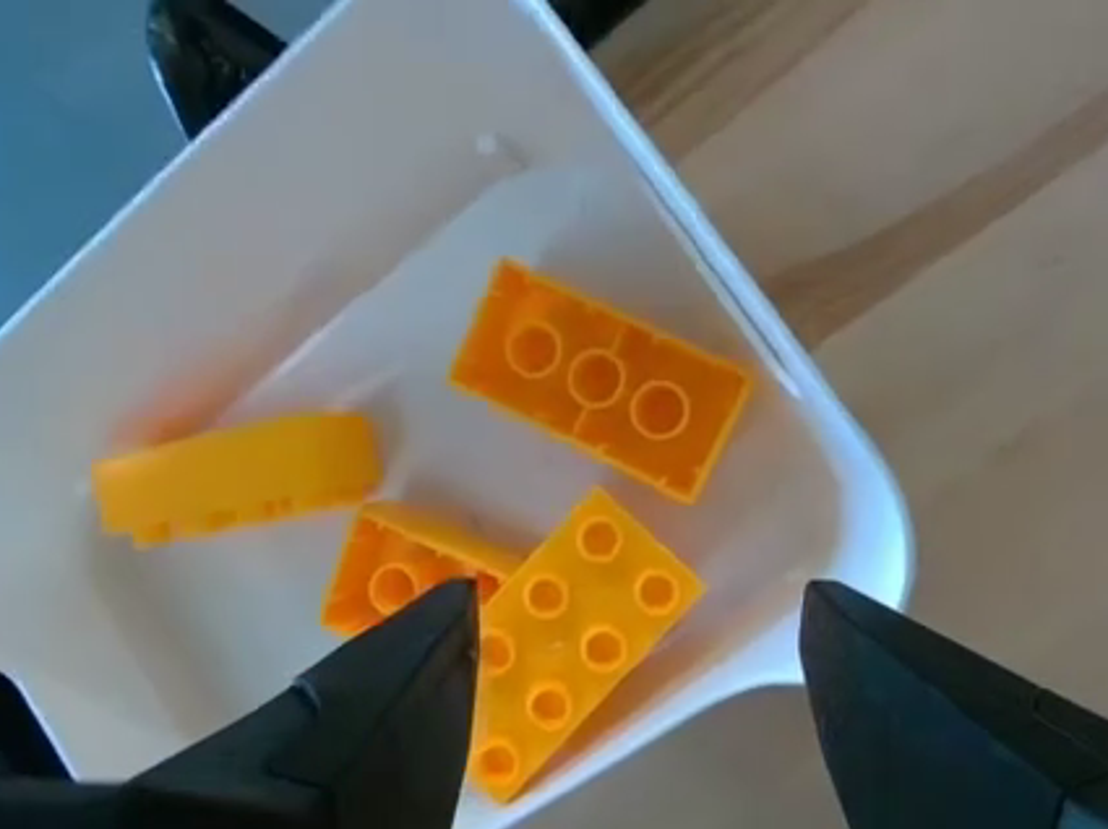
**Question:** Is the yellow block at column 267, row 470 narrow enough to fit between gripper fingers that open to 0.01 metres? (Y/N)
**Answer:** N

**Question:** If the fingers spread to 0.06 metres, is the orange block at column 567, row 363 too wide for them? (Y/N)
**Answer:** N

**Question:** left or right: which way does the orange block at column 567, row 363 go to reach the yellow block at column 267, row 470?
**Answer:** Left

